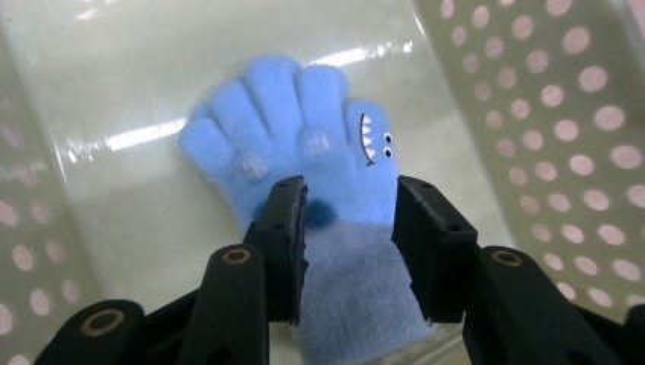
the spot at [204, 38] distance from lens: 16.1 cm
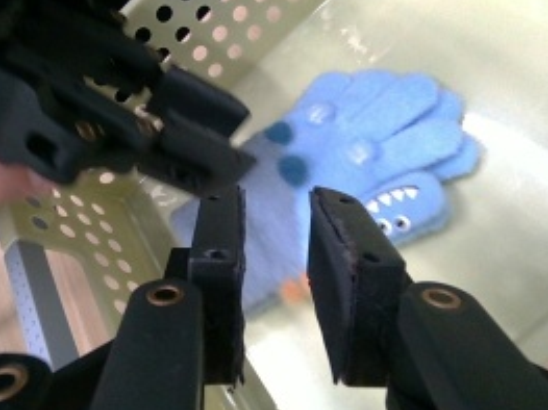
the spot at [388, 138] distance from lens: 20.2 cm
